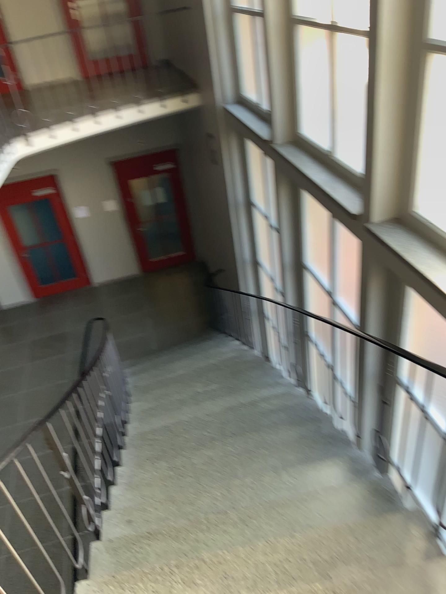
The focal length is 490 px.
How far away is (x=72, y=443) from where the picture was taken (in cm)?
260

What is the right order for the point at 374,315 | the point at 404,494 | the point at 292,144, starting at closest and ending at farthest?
the point at 404,494 < the point at 374,315 < the point at 292,144

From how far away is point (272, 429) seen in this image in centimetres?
377

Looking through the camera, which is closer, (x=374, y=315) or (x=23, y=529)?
(x=23, y=529)

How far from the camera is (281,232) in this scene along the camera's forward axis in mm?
4887

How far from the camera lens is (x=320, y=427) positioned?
3656 millimetres

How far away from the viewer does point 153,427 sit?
4324mm

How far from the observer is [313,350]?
13.7 feet

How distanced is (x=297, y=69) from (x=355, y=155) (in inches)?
32.8

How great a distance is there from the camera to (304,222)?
450cm

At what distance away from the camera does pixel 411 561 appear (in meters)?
2.03

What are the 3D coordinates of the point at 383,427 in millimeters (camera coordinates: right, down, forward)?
(910, 752, 2826)

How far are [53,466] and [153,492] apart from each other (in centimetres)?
97

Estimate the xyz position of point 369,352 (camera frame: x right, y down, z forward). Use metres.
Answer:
(0.97, 0.38, 3.32)

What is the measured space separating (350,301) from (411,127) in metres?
1.73

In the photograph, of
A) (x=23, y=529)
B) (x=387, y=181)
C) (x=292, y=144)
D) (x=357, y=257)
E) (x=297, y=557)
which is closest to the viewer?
(x=23, y=529)

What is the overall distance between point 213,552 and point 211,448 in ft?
4.32

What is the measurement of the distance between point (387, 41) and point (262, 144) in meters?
2.20

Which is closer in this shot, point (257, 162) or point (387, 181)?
point (387, 181)

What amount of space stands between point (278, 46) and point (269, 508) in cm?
322

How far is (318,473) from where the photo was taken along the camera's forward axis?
9.53 ft

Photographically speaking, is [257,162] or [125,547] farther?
[257,162]

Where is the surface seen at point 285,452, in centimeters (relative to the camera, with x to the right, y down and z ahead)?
(41, 105, 330)
